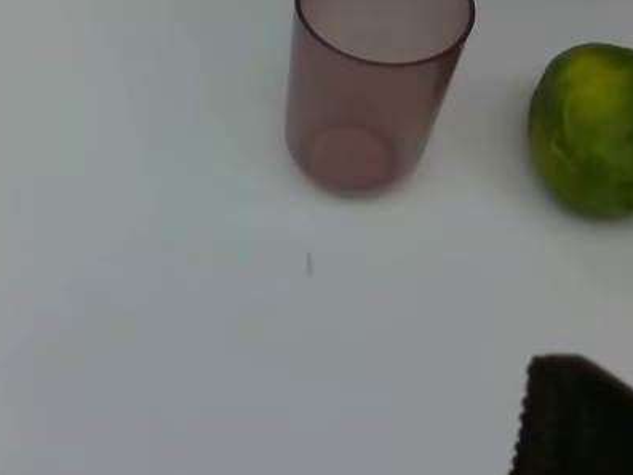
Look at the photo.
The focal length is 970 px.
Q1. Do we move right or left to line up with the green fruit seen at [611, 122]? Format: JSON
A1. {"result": "right"}

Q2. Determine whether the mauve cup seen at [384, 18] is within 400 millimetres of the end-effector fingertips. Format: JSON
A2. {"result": true}

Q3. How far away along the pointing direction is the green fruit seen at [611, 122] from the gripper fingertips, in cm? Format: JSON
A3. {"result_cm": 26.9}

